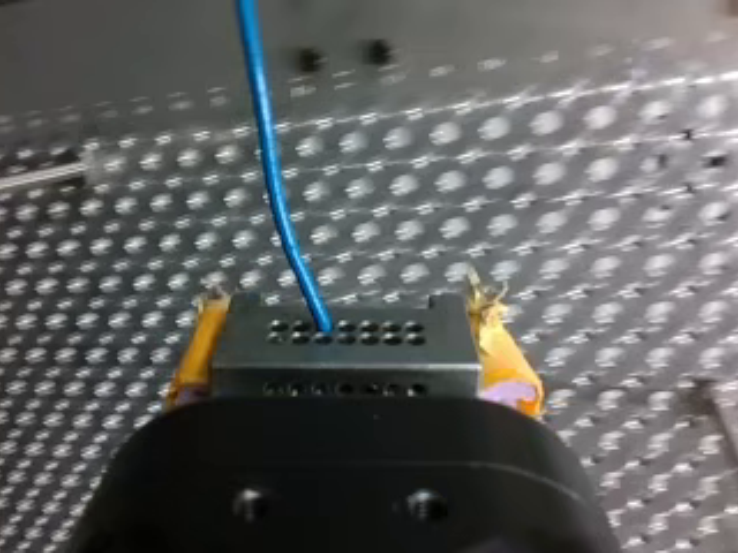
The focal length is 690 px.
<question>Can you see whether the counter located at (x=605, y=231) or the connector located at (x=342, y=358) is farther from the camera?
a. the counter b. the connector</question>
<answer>a. the counter</answer>
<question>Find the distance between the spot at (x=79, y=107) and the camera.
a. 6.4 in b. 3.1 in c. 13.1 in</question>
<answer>c. 13.1 in</answer>
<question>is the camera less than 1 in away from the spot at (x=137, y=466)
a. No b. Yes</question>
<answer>a. No</answer>
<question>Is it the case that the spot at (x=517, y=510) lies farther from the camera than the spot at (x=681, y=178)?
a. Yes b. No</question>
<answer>b. No</answer>
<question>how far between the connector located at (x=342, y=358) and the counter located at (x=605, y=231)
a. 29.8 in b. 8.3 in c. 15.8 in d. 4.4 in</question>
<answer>b. 8.3 in</answer>
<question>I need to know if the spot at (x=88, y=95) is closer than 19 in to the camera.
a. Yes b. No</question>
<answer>a. Yes</answer>
